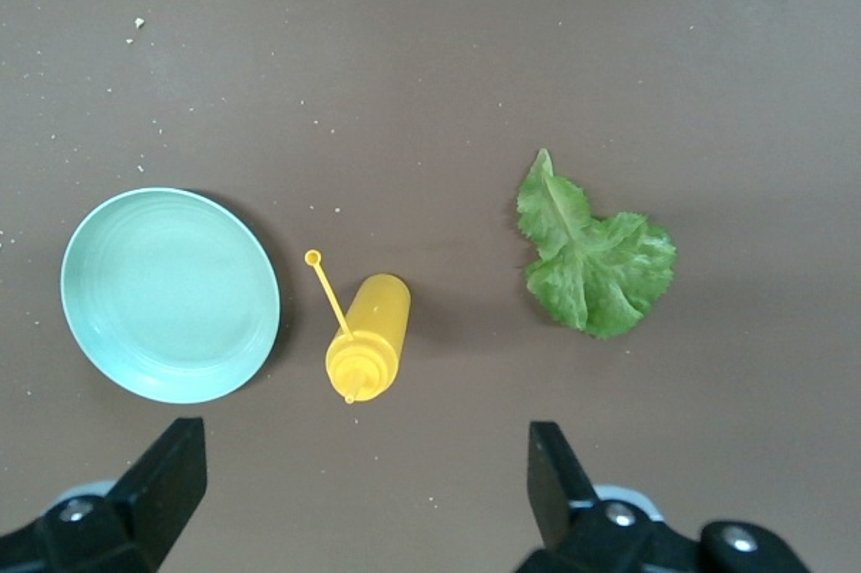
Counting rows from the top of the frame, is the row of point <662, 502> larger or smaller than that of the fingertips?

larger

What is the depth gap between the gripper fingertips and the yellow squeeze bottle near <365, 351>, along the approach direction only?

0.180 metres

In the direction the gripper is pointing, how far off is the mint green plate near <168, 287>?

0.337 metres

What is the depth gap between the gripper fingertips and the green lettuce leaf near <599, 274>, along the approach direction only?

0.303 metres

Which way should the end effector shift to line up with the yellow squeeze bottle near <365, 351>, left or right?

left

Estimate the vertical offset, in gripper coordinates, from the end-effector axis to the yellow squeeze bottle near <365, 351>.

down by 0.035 metres

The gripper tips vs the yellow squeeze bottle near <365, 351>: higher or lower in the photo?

lower

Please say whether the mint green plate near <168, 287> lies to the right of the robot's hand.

no

